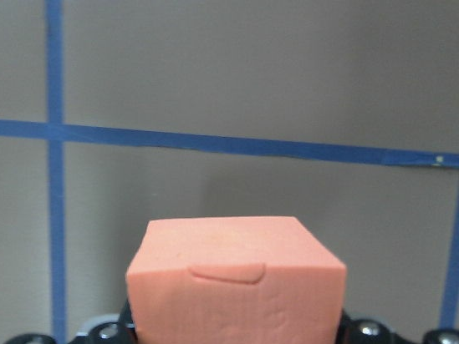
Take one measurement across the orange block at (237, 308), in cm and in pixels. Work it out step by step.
Actual size ≈ 5.8 cm
Endpoints: (131, 308), (340, 308)
Size in pixels = 340 - 131 = 209 px
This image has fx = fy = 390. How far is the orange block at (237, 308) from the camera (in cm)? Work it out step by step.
Depth = focal length × actual size / size in pixels = 390 × 5.8 / 209 = 10.8 cm
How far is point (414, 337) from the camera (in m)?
0.254
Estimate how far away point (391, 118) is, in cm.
23.6
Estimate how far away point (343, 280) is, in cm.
10.7
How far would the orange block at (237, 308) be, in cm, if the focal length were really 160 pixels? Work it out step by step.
Depth = focal length × actual size / size in pixels = 160 × 5.8 / 209 = 4.4 cm
